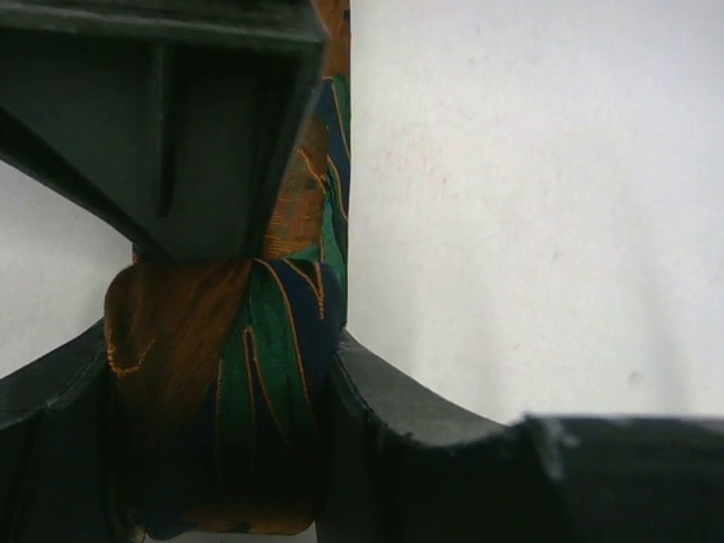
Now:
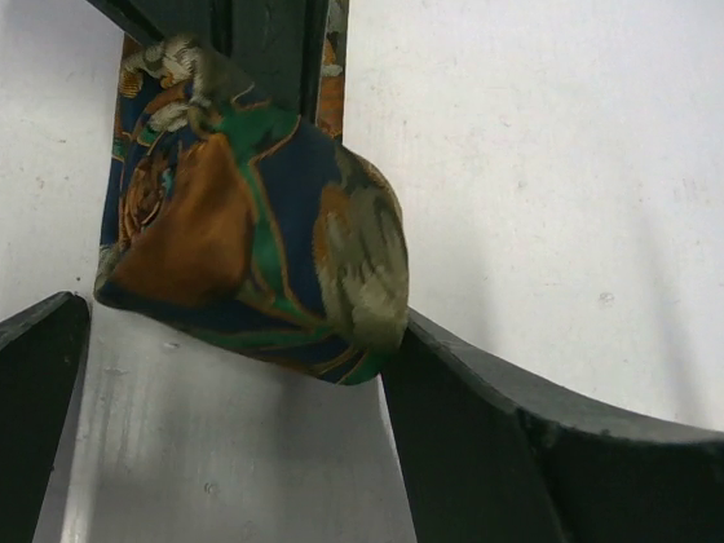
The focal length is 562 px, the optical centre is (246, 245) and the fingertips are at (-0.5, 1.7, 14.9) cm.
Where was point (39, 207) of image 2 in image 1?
[72, 239]
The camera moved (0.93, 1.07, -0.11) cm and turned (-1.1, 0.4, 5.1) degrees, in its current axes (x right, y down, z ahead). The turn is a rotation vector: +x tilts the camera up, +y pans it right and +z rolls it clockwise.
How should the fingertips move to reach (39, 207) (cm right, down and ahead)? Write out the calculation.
Match in image 1: (72, 239)
Lens distortion: small
With the camera's turn undone = (72, 239) rotated by (1.1, -0.4, -5.1) degrees = (67, 244)
Shift in y = 244 - 207 = 37 px
Pixels from centre = 244 - 245 = -1 px
Depth = (focal length * move down - pixels from centre * move ahead) / shift = (562 * 1.07 - (-1) * (-0.11)) / 37 = (601.34 - 0.11) / 37 = 601.23 / 37 = 16.2 cm
Right of the camera = (x - centre x) * depth / focal length = (39 - 246) * 16.2 / 562 = -6.0 cm
Down from the camera = (y - centre y) * depth / focal length = (207 - 245) * 16.2 / 562 = -1.1 cm
Offset = (right, down, depth) - fingertips = (-6.0, -1.1, 16.2) - (-0.5, 1.7, 14.9) = (-5.5, -2.8, 1.3) cm
Would closing now pinch that exact spot? no
